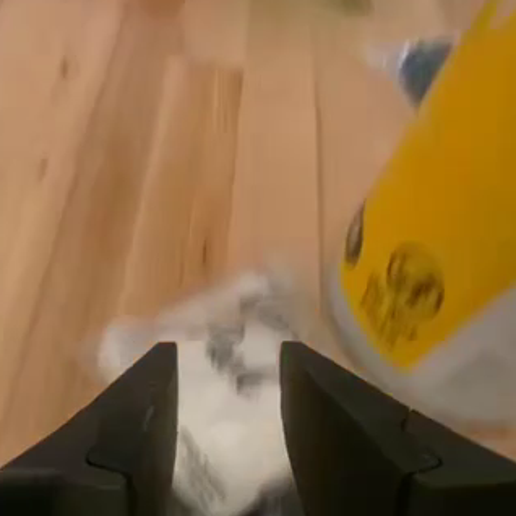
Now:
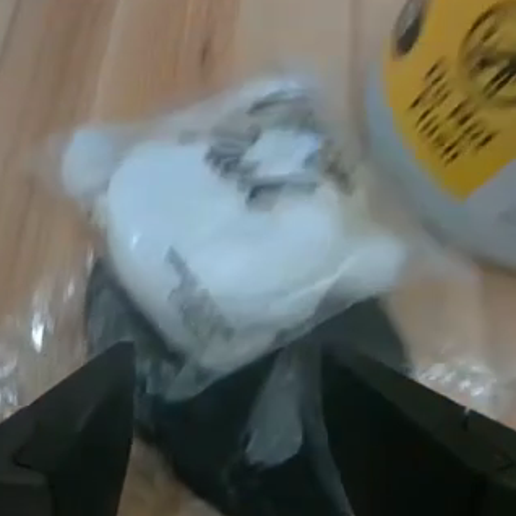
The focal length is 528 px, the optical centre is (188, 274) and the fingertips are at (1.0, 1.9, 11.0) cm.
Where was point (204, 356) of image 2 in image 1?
[207, 511]
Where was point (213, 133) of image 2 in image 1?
[211, 328]
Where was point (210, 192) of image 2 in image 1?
[209, 380]
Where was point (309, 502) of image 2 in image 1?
out of view
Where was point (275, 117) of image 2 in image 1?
[257, 312]
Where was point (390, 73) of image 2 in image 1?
[344, 275]
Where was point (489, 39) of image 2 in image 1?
[402, 269]
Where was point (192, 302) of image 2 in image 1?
[196, 468]
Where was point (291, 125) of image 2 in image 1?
[270, 318]
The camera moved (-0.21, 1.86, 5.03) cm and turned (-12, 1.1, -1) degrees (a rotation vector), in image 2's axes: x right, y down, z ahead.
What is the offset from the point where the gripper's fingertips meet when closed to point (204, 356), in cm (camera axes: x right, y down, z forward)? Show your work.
Match in image 1: (207, 511)
Lens distortion: small, but the parallax is too slight for a reliable depth
Depth ≈ 11.7 cm
Right of the camera = (x - centre x) * depth / focal length = (204 - 188) * 11.7 / 528 = 0.4 cm
Down from the camera = (y - centre y) * depth / focal length = (356 - 274) * 11.7 / 528 = 1.8 cm
From the fingertips = (right, down, depth) - fingertips = (0.4, 1.8, 11.7) - (1.0, 1.9, 11.0) = (-0.6, -0.1, 0.7) cm
Is that point where the fingertips would close? maybe
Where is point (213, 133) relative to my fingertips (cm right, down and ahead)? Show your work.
Match in image 1: (211, 328)
Lens distortion: small
With the camera's turn undone = (211, 328) rotated by (12, -1.1, 1) degrees = (201, 217)
Parallax in y = 217 - 133 = 84 px
Pixels from centre = 217 - 274 = -57 px
Depth = (focal length * move down - pixels from centre * move ahead) / parallax = (528 * 1.86 - (-57) * 5.03) / 84 = (982.08 - (-286.71)) / 84 = 1268.79 / 84 = 15.1 cm
Right of the camera = (x - centre x) * depth / focal length = (213 - 188) * 15.1 / 528 = 0.7 cm
Down from the camera = (y - centre y) * depth / focal length = (133 - 274) * 15.1 / 528 = -4.0 cm
From the fingertips = (right, down, depth) - fingertips = (0.7, -4.0, 15.1) - (1.0, 1.9, 11.0) = (-0.3, -5.9, 4.1) cm
Is that point where the fingertips would close? no
